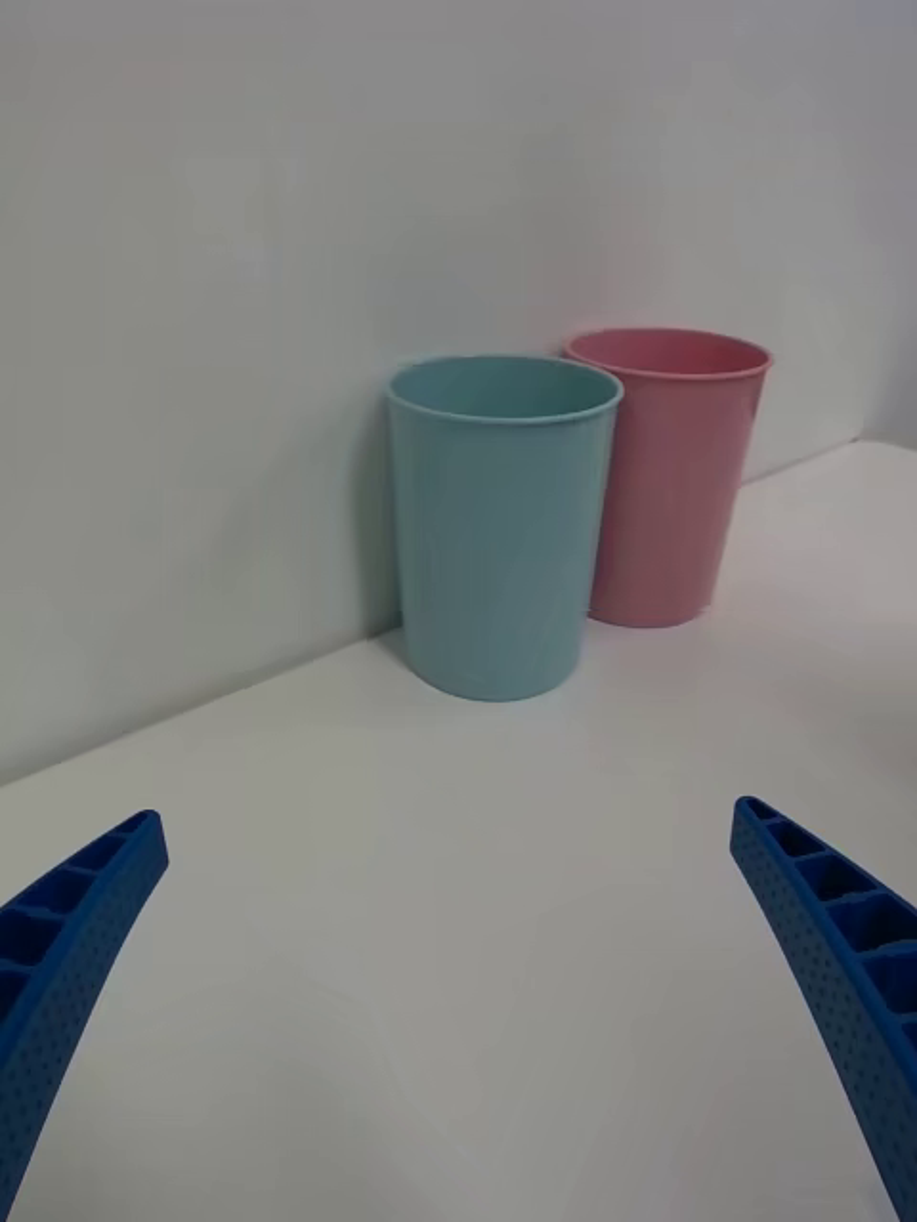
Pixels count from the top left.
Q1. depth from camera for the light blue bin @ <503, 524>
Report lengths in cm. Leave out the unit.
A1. 49.6

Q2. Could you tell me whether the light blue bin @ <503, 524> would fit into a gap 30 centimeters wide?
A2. yes

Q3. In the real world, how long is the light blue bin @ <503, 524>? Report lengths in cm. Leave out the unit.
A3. 26.9

